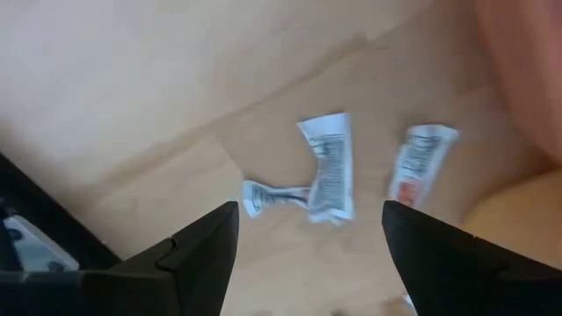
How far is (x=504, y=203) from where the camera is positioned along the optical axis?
0.529 feet

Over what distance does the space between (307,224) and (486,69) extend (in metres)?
0.12

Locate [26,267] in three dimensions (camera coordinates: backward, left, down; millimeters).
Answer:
(-173, 157, 65)

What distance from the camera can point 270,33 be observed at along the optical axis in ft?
0.42

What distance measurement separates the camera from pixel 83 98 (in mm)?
150

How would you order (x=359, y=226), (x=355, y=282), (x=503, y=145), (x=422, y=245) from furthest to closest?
1. (x=355, y=282)
2. (x=359, y=226)
3. (x=503, y=145)
4. (x=422, y=245)

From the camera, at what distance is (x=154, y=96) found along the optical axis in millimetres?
147

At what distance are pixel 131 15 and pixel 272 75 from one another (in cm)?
6.9

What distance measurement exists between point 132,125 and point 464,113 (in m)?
0.18

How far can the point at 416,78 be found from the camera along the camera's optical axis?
0.444 feet

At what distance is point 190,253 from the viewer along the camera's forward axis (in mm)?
65

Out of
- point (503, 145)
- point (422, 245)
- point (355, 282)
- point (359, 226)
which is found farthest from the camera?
point (355, 282)

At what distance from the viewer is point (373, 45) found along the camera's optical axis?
12.9 cm

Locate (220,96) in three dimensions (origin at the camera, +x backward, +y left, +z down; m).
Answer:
(-0.144, 0.032, -0.033)

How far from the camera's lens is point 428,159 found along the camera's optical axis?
0.15 m

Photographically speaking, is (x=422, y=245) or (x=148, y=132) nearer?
(x=422, y=245)

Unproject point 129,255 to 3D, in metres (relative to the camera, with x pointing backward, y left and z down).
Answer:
(-0.203, 0.111, 0.068)

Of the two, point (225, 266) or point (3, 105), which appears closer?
point (225, 266)

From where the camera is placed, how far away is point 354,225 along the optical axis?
179 mm

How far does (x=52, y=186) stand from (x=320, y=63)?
7.11 inches

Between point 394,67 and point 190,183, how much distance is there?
129mm

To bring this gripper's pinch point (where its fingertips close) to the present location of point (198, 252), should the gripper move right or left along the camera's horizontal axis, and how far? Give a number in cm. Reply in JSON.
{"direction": "left", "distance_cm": 3.1}

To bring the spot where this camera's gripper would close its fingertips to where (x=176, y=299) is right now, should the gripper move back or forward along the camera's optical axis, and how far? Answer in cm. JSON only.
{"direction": "back", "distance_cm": 5.0}

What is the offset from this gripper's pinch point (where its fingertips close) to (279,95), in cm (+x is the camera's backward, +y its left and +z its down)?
(-3.3, 1.2, -5.2)

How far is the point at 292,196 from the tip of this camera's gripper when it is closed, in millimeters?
60

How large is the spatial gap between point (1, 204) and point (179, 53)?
5.40 inches
